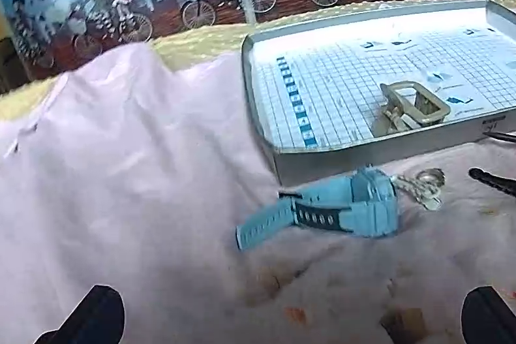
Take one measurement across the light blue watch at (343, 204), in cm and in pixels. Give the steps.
Real size ≈ 8.8 cm
Edges: (256, 213), (396, 199)
Size in pixels = √((396 - 256)² + (213 - 199)²) = 141 px
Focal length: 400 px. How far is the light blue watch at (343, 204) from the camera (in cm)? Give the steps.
Distance = focal length × real size / size in pixels = 400 × 8.8 / 141 = 25.0 cm
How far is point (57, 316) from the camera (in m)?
0.182
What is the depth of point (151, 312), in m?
0.187
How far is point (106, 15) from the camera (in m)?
1.010
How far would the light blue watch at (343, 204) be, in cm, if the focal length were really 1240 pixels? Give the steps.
Distance = focal length × real size / size in pixels = 1240 × 8.8 / 141 = 77.4 cm
